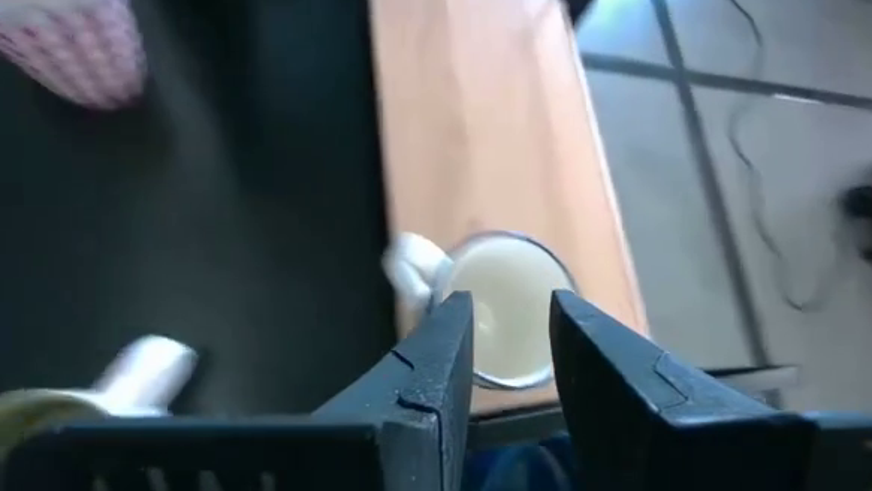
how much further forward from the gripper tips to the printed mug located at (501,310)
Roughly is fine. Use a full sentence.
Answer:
Along the tool axis, the printed mug located at (501,310) sits beyond the tool tip by 13 cm.
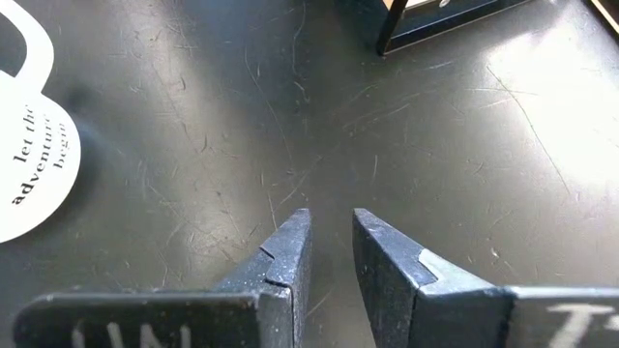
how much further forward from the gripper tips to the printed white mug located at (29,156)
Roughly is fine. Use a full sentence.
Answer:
Along the tool axis, the printed white mug located at (29,156) sits beyond the tool tip by 6 cm.
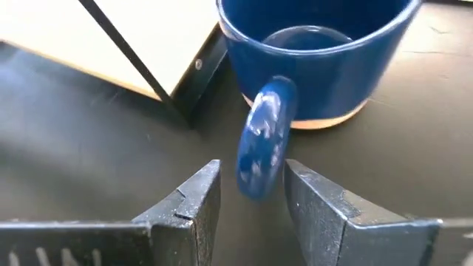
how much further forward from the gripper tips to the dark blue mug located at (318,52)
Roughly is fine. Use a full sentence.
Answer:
Along the tool axis, the dark blue mug located at (318,52) sits beyond the tool tip by 2 cm.
